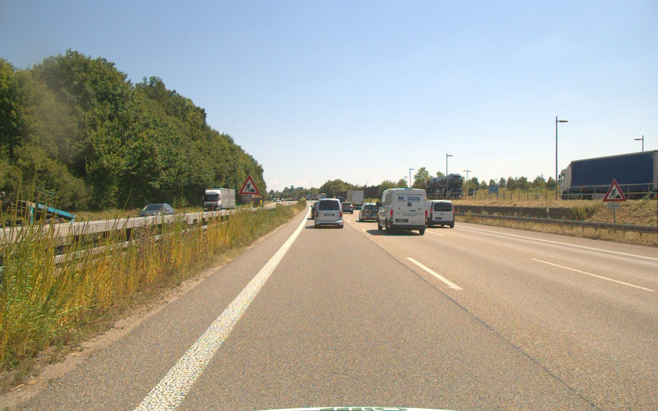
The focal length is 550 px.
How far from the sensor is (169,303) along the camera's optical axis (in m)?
8.76

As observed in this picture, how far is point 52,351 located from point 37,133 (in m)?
55.4

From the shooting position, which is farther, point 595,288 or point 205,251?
point 205,251

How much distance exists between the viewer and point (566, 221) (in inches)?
1229

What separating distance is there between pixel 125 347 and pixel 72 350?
0.51 m

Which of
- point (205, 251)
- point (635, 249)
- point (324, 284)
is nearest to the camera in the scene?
point (324, 284)

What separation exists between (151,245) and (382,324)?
5133mm

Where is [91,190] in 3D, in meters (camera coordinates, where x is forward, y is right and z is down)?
(63.30, -27.81, -1.23)

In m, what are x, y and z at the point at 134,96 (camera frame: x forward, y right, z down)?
(78.32, -28.35, -14.22)

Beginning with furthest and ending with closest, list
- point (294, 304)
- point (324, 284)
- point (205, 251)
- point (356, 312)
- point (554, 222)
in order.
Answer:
point (554, 222) → point (205, 251) → point (324, 284) → point (294, 304) → point (356, 312)

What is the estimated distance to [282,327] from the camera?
22.7ft

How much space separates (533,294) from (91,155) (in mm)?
63374

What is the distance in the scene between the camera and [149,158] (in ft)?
253

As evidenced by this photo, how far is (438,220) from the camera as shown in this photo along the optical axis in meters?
36.1

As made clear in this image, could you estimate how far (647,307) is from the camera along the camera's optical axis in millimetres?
8582

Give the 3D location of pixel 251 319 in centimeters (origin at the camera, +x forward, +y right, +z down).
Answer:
(734, -111, 148)

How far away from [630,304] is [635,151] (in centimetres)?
4146

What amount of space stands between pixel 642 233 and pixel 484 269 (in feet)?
47.4

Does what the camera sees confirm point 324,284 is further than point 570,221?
No

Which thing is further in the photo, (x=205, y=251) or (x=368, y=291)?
(x=205, y=251)

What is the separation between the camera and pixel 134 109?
74.6 m

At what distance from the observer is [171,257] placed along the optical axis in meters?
11.9

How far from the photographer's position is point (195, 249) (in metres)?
13.6
